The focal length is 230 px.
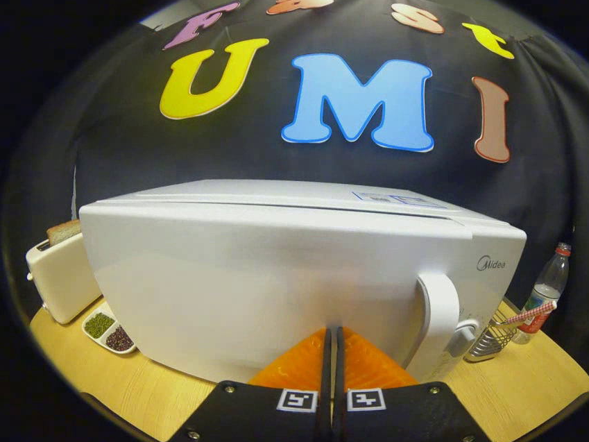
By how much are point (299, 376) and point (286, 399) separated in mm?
24

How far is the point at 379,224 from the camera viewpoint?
4.42 inches

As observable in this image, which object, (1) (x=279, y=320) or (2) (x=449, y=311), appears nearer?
(2) (x=449, y=311)

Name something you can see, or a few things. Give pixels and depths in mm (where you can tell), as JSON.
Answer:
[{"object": "light wooden table", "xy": [124, 384]}, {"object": "microwave door", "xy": [248, 287], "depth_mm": 128}, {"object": "round knob", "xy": [463, 336], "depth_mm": 114}, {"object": "clear plastic bottle", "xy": [547, 287]}, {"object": "small white two-compartment dish", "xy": [108, 332]}, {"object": "cream toaster", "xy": [62, 277]}]

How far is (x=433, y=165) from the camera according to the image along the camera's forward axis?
426mm

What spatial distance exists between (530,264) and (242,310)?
73.8 centimetres

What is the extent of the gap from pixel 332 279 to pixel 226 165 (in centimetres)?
45.3

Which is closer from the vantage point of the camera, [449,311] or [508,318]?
[449,311]

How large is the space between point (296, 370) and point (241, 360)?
0.319ft

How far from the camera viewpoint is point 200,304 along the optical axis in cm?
13.9

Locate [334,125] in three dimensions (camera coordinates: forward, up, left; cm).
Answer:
(44.8, 23.8, -7.5)

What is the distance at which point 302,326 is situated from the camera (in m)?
0.13

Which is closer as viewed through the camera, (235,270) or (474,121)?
(235,270)

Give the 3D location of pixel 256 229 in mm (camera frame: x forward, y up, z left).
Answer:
(118, -5, 20)

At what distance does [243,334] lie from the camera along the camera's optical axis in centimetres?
14.1

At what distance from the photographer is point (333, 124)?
17.61 inches

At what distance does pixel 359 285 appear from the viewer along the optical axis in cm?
11.9

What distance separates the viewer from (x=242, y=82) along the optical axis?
44.6 centimetres
